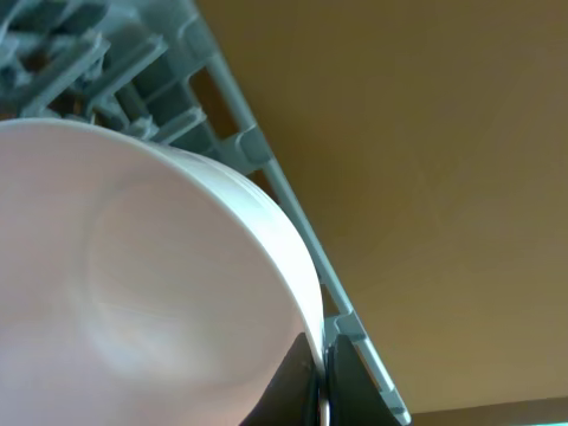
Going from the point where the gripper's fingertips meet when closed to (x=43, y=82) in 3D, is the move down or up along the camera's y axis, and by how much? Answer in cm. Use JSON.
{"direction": "up", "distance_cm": 11.4}

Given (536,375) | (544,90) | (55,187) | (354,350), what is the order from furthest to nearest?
(536,375) → (544,90) → (55,187) → (354,350)

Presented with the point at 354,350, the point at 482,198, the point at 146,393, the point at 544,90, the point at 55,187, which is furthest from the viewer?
the point at 482,198

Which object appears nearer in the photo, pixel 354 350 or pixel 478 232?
pixel 354 350

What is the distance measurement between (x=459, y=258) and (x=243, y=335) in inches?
13.68

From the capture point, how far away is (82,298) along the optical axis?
0.162 m

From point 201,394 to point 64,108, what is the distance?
0.721 ft

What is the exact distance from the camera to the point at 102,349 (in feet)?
0.540

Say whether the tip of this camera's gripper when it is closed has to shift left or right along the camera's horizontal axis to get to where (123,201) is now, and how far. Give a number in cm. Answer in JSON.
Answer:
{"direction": "left", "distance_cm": 6.7}

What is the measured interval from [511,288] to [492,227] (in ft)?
0.264

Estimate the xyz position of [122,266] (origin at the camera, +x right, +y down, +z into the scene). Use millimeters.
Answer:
(-64, 22, 160)

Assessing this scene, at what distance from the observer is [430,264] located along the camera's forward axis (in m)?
0.440

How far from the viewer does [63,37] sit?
0.837ft

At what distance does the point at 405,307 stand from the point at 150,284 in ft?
1.271

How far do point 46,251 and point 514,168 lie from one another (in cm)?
39.1

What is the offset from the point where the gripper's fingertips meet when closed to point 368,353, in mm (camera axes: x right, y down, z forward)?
(76, 103, 277)

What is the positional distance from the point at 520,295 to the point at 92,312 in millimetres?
437

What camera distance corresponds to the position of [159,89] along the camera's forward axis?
13.15 inches

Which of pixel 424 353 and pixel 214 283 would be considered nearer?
pixel 214 283

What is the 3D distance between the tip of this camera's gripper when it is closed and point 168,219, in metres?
0.080

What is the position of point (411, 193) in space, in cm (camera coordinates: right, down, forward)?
(13.9, -2.1, 40.8)

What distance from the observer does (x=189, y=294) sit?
0.522ft

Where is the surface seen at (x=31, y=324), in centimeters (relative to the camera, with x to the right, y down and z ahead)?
(-9.7, 4.3, 15.6)

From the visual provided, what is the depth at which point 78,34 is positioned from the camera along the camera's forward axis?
26.2cm

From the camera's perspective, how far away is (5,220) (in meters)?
0.140

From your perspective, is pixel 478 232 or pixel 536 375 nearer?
pixel 478 232

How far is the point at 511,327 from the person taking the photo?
44.1cm
